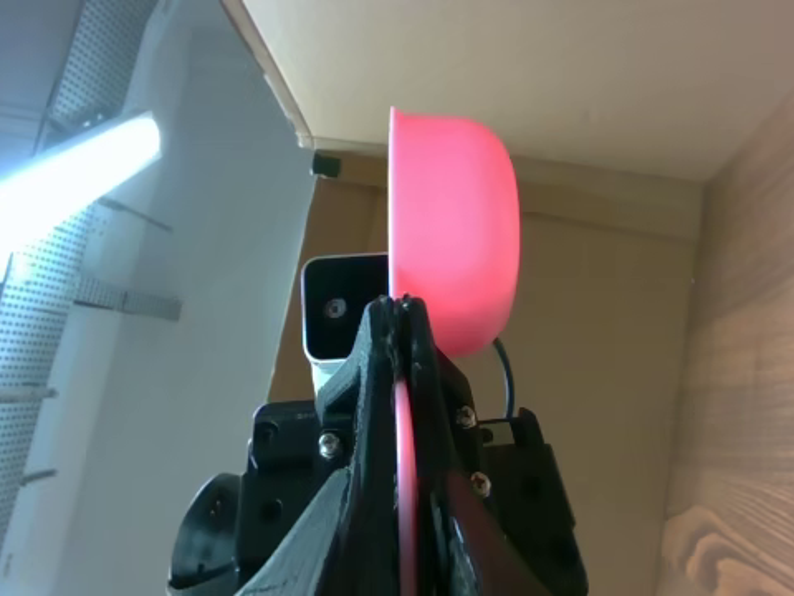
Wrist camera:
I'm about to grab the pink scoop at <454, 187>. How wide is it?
The pink scoop at <454, 187> has a width of 0.033 metres.
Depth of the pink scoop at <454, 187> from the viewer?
Measured from the camera, the pink scoop at <454, 187> is 0.135 metres away.
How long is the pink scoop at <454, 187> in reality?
At its longest, the pink scoop at <454, 187> measures roughly 0.064 metres.
